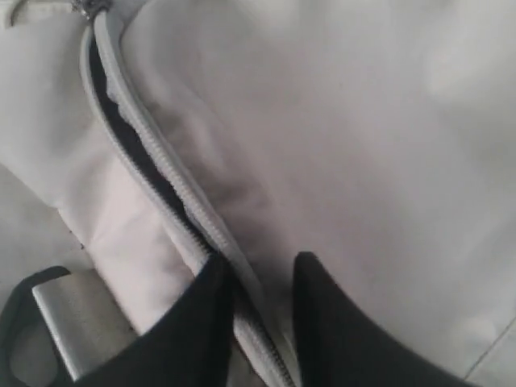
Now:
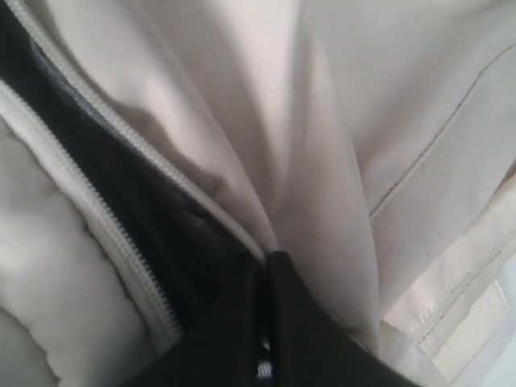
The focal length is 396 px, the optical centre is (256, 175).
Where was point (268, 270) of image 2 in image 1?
on the gripper
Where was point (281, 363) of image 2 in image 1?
on the gripper
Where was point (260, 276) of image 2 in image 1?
on the gripper
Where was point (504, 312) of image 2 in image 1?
out of view
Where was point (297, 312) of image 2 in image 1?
on the gripper
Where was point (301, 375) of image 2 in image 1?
on the gripper
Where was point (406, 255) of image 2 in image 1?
out of view
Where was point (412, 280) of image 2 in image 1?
out of view
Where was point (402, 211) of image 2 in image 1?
out of view
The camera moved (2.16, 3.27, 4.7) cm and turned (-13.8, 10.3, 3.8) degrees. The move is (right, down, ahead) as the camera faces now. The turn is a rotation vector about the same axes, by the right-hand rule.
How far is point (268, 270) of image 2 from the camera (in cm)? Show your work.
In image 1: it moves with the camera, so can't triangulate
Depth by eye ≈ 10.2 cm
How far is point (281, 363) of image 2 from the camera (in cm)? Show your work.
In image 1: it moves with the camera, so can't triangulate
Depth by eye ≈ 6.6 cm
